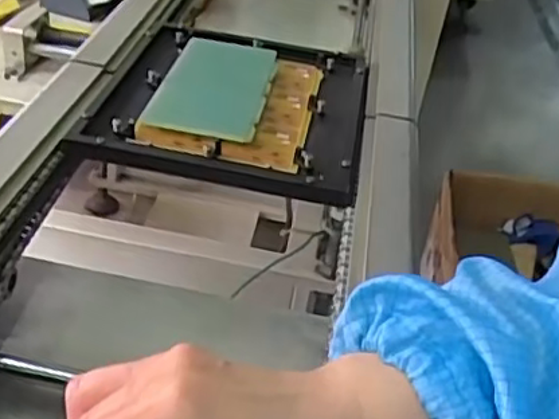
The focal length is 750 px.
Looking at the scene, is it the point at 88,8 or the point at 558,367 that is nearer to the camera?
the point at 558,367

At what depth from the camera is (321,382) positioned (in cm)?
32.1

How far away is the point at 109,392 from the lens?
0.319 meters

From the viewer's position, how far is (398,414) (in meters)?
0.316

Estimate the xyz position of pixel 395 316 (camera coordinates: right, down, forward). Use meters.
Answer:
(0.053, 0.049, 0.344)

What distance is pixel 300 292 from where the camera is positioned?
92.7 cm

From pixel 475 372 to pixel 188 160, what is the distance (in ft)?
1.094

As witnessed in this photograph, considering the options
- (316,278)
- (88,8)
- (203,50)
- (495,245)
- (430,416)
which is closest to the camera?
(430,416)

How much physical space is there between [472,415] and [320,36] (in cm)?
107.3

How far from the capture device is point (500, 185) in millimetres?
874

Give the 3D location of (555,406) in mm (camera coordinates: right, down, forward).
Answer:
(116, 83, 322)

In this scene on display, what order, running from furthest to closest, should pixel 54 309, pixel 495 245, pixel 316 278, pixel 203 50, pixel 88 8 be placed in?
pixel 88 8 > pixel 316 278 > pixel 495 245 > pixel 203 50 > pixel 54 309

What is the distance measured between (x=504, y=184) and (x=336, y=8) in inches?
20.43

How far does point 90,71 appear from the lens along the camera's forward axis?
27.65 inches

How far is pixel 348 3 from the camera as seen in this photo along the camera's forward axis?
4.120 ft

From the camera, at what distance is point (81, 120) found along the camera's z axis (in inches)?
24.08

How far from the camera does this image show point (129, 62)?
0.720 metres

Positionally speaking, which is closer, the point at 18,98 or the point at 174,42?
the point at 174,42

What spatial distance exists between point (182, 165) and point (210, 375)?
0.315 meters

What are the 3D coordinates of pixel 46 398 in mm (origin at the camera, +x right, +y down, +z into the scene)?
(-163, 132, 516)

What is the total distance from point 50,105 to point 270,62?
224mm

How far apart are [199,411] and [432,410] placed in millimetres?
99

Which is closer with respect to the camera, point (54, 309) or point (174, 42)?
point (54, 309)
